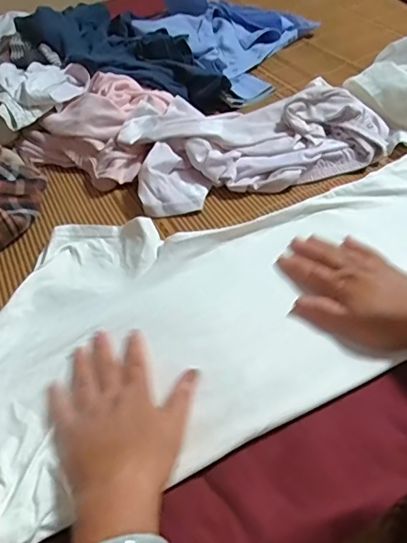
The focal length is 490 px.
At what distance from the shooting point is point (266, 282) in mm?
559

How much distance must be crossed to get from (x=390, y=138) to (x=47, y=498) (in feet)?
2.020

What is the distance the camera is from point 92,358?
0.499 meters

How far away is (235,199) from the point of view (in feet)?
2.174

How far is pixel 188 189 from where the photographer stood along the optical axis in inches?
25.71

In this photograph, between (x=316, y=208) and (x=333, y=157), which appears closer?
(x=316, y=208)

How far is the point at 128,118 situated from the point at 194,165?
13.9cm

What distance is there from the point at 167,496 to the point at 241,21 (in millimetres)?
947

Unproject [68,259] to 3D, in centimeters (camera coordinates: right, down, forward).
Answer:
(-16.4, -1.6, 59.4)

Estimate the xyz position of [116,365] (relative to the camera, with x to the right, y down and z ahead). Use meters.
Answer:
(-0.084, 0.089, 0.486)

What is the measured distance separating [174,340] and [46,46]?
0.673 metres

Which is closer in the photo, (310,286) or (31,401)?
(31,401)

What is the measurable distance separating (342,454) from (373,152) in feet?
1.374

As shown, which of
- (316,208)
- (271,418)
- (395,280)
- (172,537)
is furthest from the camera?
(316,208)

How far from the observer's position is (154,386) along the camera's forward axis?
46.1cm

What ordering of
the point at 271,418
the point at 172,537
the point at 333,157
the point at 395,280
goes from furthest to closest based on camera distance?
the point at 333,157
the point at 395,280
the point at 271,418
the point at 172,537

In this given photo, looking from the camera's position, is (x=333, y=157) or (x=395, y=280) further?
(x=333, y=157)

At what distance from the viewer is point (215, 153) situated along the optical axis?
66.2cm

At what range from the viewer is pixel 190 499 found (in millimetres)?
416

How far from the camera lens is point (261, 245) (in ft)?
1.929

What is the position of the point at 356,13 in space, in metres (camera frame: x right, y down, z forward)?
(0.357, -0.602, 1.089)

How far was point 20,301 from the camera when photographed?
0.543 metres

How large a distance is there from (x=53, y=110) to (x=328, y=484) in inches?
25.77
